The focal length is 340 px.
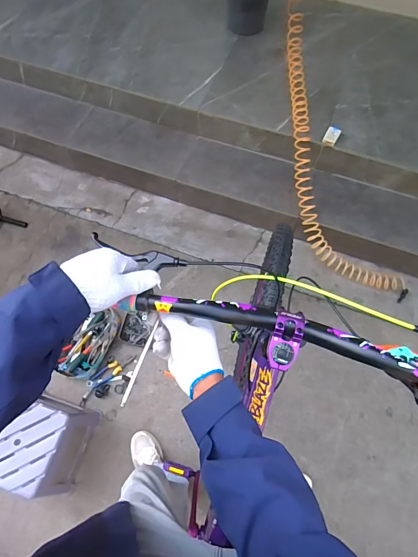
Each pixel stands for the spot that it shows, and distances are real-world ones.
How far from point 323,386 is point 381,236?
68.5 centimetres

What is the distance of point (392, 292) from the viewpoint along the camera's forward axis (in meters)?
1.49

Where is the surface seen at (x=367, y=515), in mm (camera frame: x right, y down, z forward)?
(555, 829, 1205)

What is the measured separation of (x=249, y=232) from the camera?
1.64 m

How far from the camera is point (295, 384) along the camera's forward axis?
4.389 ft

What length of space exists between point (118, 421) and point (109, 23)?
1.89 m

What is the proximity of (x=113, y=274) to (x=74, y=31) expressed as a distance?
1.85m

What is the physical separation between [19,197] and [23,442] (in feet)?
3.75

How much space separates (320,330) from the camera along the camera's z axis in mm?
492

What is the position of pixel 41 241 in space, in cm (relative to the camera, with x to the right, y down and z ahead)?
(-78.0, -17.4, 160.4)

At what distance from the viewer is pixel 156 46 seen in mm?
1708

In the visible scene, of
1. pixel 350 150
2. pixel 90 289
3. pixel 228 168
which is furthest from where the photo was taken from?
pixel 228 168

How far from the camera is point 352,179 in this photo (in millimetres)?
1569

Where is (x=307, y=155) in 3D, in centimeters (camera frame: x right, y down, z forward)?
(44.0, -54.9, 154.4)

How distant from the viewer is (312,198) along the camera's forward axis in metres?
1.46

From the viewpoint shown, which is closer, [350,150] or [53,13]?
[350,150]

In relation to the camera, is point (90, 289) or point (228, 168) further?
point (228, 168)

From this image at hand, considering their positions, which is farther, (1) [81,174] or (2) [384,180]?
(1) [81,174]

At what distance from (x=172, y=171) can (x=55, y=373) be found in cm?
100.8

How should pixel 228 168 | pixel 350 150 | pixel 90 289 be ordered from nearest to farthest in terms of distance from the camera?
pixel 90 289 < pixel 350 150 < pixel 228 168

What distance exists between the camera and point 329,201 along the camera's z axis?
57.15 inches

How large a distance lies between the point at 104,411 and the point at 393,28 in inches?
84.78

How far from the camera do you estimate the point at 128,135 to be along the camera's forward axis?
64.44 inches
